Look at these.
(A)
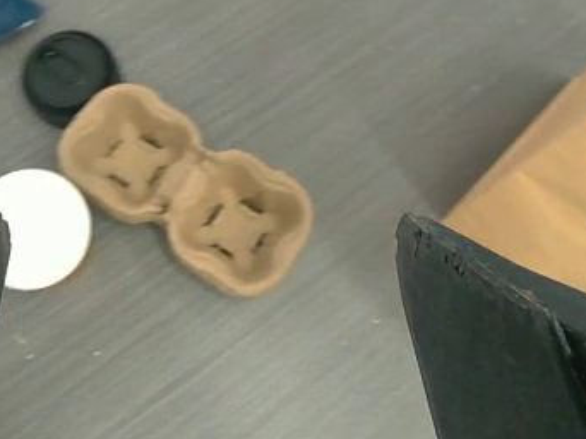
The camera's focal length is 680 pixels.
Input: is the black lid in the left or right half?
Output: Left.
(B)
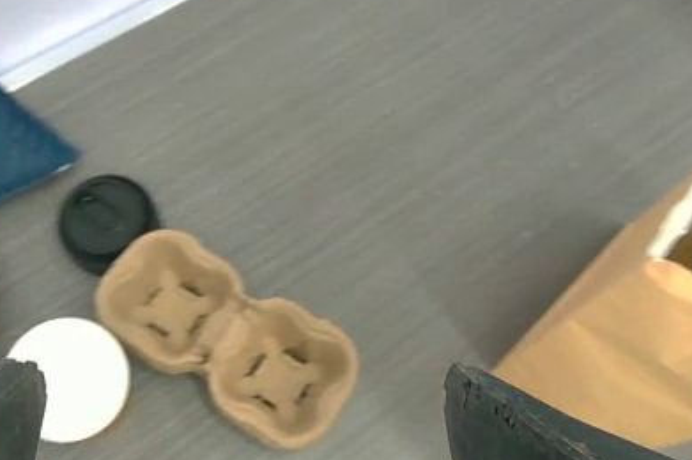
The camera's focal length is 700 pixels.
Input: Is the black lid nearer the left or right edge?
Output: Left.
